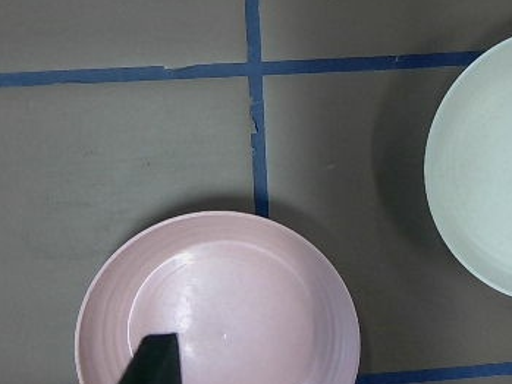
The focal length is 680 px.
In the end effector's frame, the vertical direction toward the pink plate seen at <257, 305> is down.
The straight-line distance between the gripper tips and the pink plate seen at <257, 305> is 37.0 centimeters.
